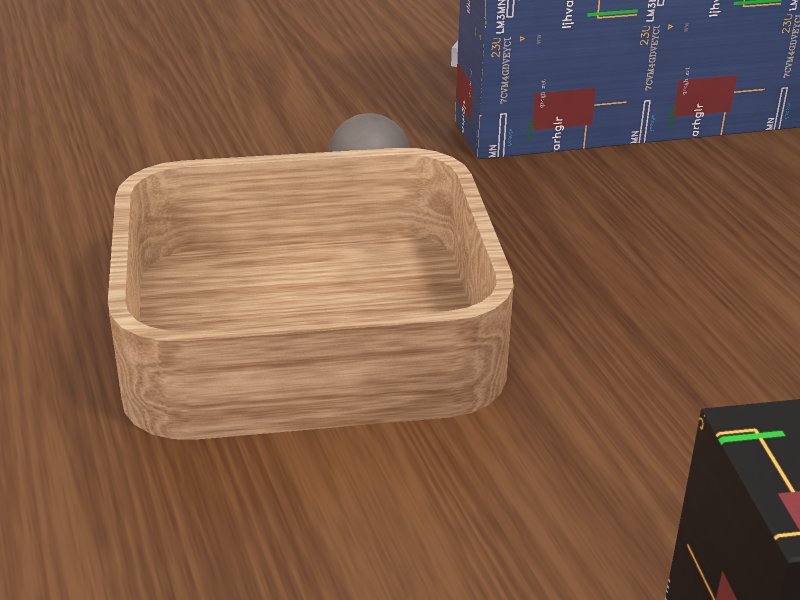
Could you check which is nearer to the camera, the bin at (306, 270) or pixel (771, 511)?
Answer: pixel (771, 511)
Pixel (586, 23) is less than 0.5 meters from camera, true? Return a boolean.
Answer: false
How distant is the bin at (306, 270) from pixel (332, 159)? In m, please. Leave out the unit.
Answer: 0.064
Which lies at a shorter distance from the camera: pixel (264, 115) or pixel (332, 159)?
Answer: pixel (332, 159)
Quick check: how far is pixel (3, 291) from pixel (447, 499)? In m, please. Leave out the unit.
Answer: 0.288
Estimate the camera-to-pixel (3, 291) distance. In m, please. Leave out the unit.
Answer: 0.692
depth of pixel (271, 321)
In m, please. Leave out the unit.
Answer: 0.666
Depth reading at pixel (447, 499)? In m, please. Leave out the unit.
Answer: 0.560
